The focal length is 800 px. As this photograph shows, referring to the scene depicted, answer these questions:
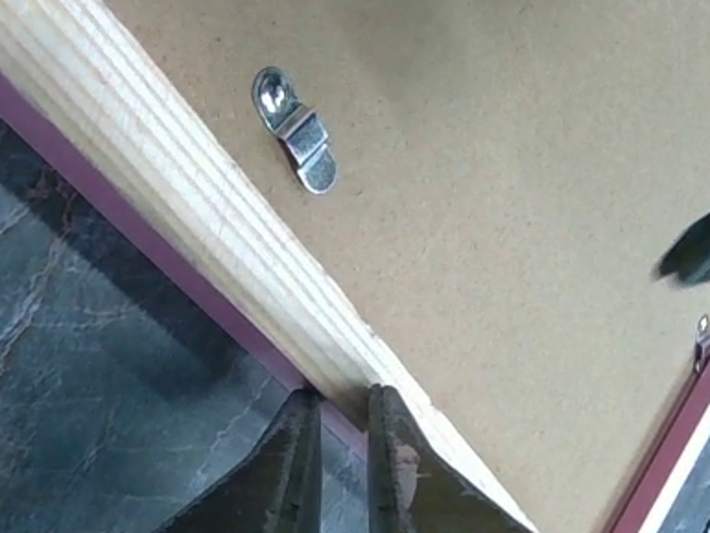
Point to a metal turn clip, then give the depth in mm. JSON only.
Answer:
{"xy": [295, 131], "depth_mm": 141}

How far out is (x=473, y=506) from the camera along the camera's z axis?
3.50 inches

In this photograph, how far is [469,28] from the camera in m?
0.166

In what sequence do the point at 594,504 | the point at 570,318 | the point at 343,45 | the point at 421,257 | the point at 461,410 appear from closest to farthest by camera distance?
the point at 343,45 < the point at 421,257 < the point at 461,410 < the point at 570,318 < the point at 594,504

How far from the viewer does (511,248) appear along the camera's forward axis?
0.629 feet

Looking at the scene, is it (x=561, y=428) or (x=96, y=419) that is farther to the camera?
(x=561, y=428)

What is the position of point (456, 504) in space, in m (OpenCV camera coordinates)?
(0.011, 0.027, 0.089)

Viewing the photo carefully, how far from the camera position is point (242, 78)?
132 millimetres

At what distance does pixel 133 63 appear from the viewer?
0.106 m

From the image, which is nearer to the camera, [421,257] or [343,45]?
[343,45]

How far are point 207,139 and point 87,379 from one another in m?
0.044

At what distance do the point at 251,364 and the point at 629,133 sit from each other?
0.126m

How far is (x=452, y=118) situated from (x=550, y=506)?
126 mm

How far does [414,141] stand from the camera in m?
0.162

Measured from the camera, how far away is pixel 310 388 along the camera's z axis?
144 millimetres

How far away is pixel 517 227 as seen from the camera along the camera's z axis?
19.1 centimetres

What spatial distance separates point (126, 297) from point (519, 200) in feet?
0.324

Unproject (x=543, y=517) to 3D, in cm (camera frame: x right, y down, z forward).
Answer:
(5.5, 7.4, 23.2)
